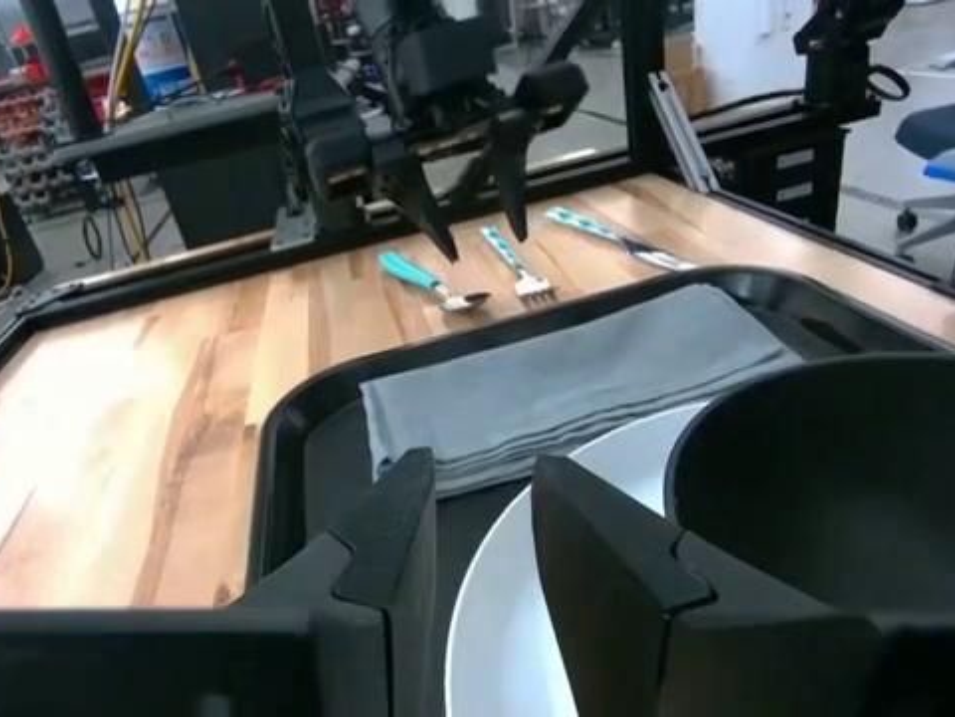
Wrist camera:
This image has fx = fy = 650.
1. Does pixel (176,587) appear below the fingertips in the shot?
Yes.
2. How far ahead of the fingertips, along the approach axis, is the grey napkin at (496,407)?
The grey napkin at (496,407) is 25 cm ahead.
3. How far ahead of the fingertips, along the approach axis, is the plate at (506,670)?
The plate at (506,670) is 8 cm ahead.
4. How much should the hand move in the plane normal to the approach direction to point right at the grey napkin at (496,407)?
Move 3 cm right and 10 cm down.
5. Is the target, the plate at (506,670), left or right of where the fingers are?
Right!
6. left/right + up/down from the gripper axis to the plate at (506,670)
Shift 2 cm right and 12 cm down.
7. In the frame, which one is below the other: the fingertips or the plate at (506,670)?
In the frame, the plate at (506,670) is below the fingertips.
